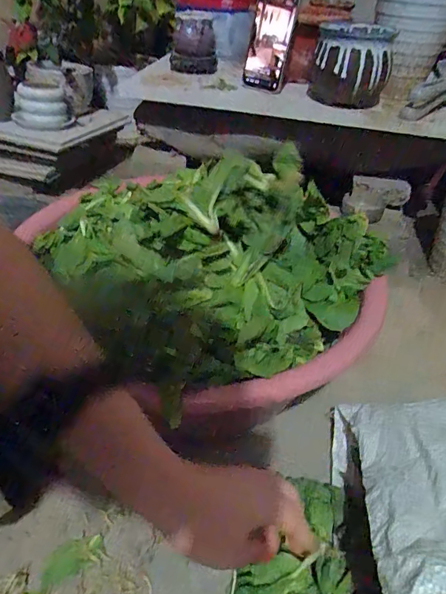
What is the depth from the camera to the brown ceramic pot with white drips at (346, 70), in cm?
72.5
